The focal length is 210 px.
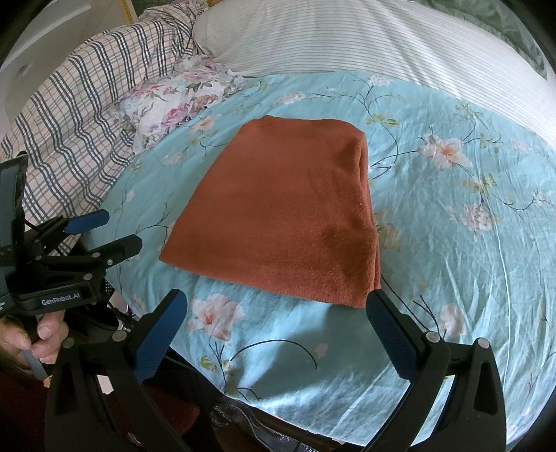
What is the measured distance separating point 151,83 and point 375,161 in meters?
0.738

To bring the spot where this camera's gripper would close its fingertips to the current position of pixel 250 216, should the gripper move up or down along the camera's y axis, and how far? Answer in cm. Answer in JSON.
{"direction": "up", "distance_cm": 5.1}

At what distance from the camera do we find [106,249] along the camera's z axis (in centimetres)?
13.3

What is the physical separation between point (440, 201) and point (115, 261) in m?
0.363

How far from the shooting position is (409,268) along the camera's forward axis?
183mm

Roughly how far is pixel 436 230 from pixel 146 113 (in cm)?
77.4

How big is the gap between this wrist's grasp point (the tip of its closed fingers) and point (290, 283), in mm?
61

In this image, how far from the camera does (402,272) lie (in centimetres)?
18.5

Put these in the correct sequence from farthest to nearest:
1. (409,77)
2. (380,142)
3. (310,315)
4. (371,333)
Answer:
(409,77), (380,142), (310,315), (371,333)

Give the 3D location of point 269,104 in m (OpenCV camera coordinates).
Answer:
(-0.016, -0.323, 0.486)

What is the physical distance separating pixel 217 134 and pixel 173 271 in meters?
0.358

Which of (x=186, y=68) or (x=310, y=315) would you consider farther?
(x=186, y=68)

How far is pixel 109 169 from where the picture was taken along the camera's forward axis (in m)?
0.481

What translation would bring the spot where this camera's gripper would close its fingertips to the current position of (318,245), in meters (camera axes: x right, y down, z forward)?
(0.039, -0.021, 0.071)

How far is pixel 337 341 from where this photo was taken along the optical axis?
17.0 centimetres

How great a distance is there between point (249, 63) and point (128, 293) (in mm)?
767

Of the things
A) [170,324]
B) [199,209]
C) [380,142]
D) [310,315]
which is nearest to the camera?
[170,324]

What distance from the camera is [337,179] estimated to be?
0.790 ft

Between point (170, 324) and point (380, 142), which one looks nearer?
point (170, 324)

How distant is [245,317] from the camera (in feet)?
0.672

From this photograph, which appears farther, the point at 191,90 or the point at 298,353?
the point at 191,90

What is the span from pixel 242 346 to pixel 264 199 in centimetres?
16.4

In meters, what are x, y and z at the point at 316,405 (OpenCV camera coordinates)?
(0.035, 0.155, 0.138)

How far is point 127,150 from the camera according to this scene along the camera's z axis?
0.541 m

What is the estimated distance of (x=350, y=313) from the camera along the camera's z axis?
18.2 cm

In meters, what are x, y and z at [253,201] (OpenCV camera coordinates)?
(-0.026, -0.033, 0.249)

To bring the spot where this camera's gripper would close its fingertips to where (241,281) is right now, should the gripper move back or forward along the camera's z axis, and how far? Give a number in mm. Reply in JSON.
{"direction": "forward", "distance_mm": 76}
